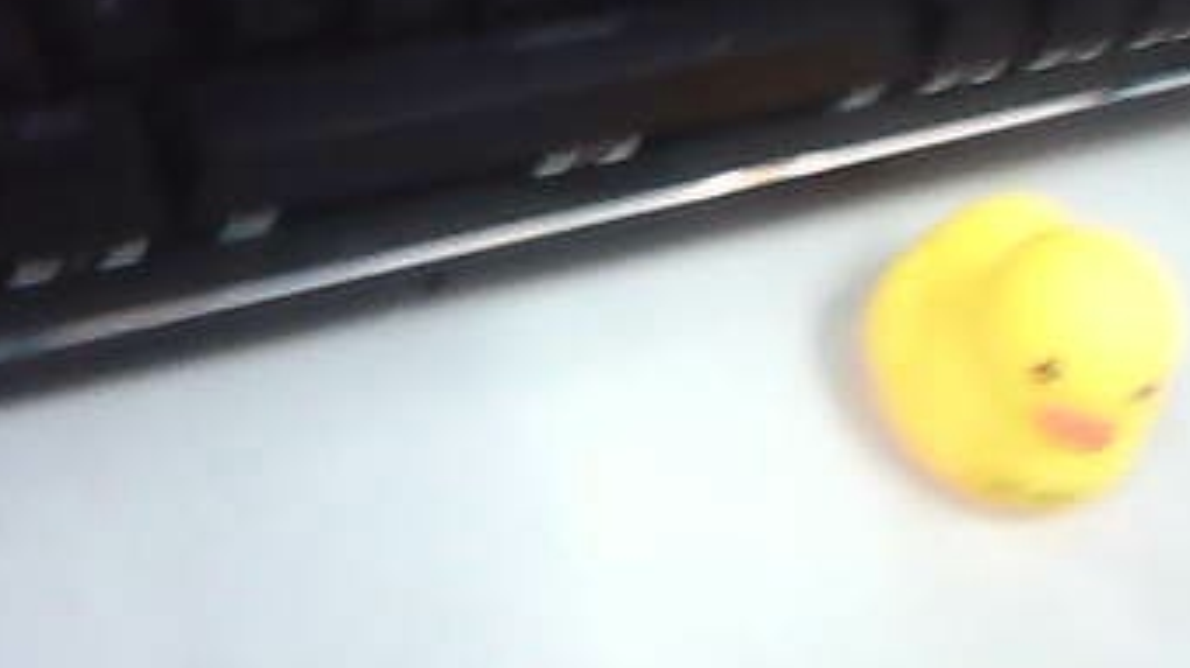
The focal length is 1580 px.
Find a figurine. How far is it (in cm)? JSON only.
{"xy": [1027, 327], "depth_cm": 21.8}
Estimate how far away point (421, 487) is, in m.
0.215
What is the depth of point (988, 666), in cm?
21.9
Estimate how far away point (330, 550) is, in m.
0.205
